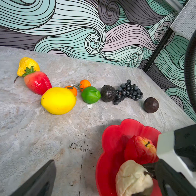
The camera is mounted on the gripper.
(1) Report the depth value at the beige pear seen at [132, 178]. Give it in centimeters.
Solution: It's 17.5 centimeters away.
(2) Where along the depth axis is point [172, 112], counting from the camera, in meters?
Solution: Roughly 0.541 meters from the viewpoint.
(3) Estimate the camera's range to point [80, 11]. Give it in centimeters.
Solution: Close to 48.8 centimeters.
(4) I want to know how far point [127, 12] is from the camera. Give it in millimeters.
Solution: About 559 millimeters.
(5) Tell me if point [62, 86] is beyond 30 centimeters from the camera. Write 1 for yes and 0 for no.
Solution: 1
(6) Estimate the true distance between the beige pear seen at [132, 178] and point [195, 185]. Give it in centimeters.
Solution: Around 9.3 centimeters.
